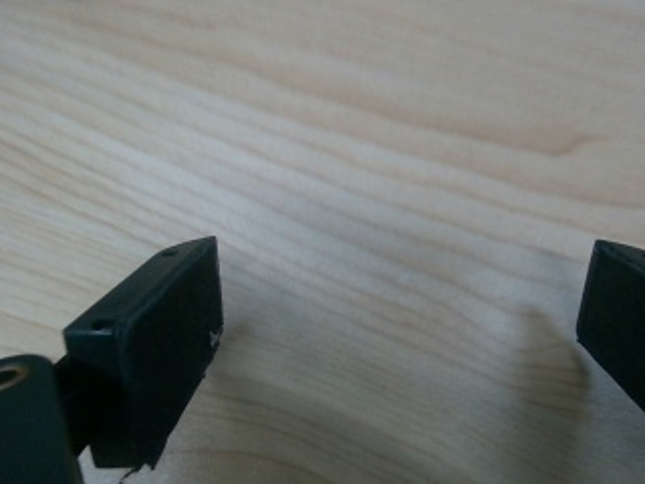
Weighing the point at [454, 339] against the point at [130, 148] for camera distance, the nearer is the point at [454, 339].
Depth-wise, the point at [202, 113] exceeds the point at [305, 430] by 4.6 centimeters.
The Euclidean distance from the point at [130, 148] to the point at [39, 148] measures 2.7 centimeters.
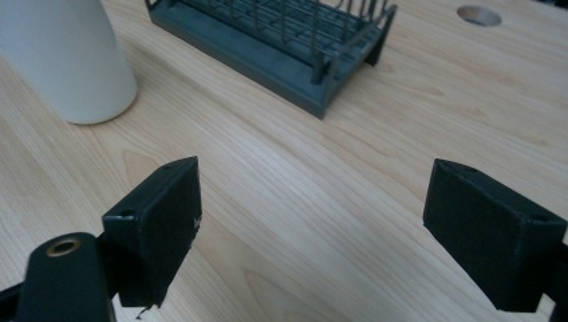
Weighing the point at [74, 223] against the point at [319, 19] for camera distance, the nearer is the point at [74, 223].
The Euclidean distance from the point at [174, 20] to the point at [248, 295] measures 26.9 centimeters.
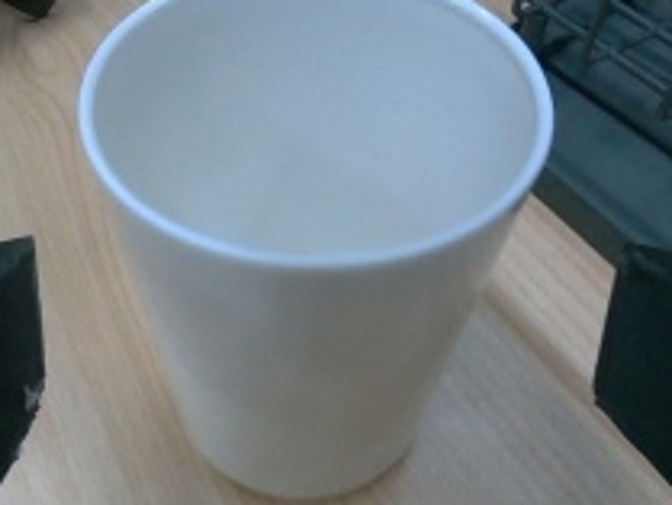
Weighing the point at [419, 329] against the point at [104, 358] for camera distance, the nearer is the point at [419, 329].
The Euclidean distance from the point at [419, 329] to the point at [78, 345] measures 11.9 centimeters.
